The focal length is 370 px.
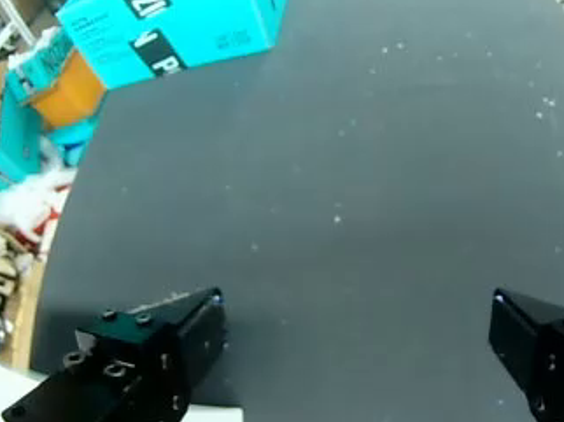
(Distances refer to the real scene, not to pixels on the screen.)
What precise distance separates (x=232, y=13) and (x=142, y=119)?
179mm

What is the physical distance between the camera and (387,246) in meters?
0.280

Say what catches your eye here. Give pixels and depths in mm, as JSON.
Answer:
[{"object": "distant shoebox", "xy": [190, 0], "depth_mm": 381}]

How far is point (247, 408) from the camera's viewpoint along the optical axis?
0.835ft

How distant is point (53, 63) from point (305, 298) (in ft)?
5.028

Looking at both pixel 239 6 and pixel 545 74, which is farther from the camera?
pixel 239 6

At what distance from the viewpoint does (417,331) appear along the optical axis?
0.796 ft

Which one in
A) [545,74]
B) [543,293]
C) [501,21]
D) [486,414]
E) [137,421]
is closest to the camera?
[137,421]

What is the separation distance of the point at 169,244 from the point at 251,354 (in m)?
0.136

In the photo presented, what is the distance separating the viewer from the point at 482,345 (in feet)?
0.725

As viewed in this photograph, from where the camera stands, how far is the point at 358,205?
0.304 m

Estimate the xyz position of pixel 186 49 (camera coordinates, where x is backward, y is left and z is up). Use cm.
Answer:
(-44.9, 13.5, 20.7)

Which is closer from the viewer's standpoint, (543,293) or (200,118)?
(543,293)

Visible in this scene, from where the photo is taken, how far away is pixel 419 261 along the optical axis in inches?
10.45

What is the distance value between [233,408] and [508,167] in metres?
0.301

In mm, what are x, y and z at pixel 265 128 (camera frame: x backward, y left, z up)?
(-379, 18, 85)

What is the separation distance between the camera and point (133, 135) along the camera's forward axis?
1.468ft

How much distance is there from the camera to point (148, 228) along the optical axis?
0.367 m
